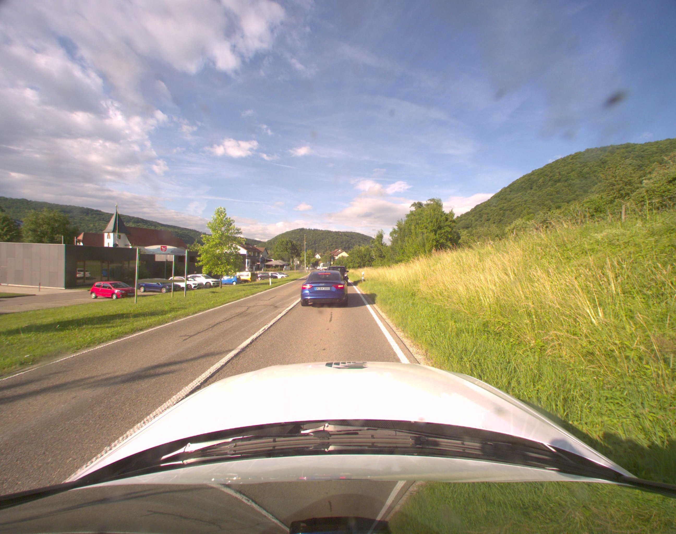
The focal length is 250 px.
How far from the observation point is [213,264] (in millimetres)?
24575

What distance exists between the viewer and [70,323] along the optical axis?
885 cm

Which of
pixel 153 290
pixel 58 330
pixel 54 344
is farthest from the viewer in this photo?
pixel 153 290

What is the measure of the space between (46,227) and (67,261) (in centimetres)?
4562

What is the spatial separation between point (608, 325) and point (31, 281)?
4747 centimetres

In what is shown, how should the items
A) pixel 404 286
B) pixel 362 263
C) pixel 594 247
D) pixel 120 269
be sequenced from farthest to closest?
pixel 362 263, pixel 120 269, pixel 404 286, pixel 594 247

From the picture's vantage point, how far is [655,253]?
5.61m

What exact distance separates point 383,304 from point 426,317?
3.21 metres

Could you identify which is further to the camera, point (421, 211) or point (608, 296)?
point (421, 211)

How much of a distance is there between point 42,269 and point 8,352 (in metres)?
35.6

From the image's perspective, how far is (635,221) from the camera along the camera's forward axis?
7401 millimetres

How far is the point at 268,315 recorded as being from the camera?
8.06m

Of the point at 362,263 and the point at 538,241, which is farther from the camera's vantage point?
the point at 362,263

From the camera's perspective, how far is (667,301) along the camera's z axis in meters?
4.17

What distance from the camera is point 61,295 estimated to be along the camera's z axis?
80.4ft

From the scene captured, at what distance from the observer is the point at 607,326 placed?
3734 mm

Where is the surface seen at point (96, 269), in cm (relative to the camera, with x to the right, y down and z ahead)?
(-3093, 54, 3176)

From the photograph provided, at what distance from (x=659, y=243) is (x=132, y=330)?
12508 millimetres

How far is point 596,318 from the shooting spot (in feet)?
12.9

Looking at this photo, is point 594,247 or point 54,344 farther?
point 594,247

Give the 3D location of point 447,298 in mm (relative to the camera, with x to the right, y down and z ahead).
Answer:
(3489, 1079, 8455)

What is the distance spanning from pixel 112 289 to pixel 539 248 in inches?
1171

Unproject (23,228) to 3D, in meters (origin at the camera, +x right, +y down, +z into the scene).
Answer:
(-68.08, -7.87, 53.90)
